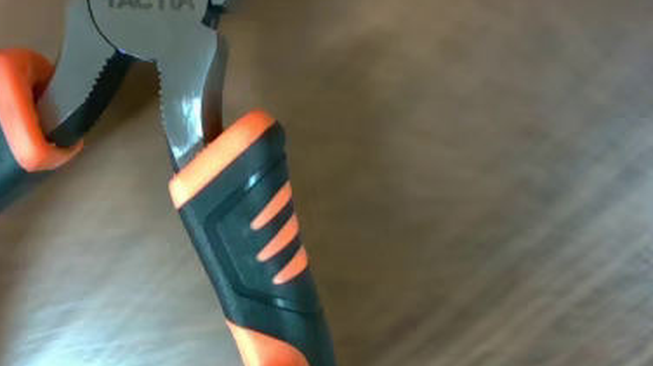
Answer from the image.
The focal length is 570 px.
What distance is the spot at (54, 108) from the camera at? No need to be exact. 3 inches.
Range to the spot at (506, 259)? No need to be exact. 4 inches.
What depth does the camera see the spot at (415, 358) at? No need to be exact. 4 inches.
Please compute the straight-line distance between the spot at (129, 91) and the spot at (254, 32). No need to be exact. 1 inch.
Report the depth value at the spot at (254, 32). No need to be exact. 4 inches.
If I'm looking through this camera, how far away is the spot at (240, 229)? No need to be exact. 3 inches.
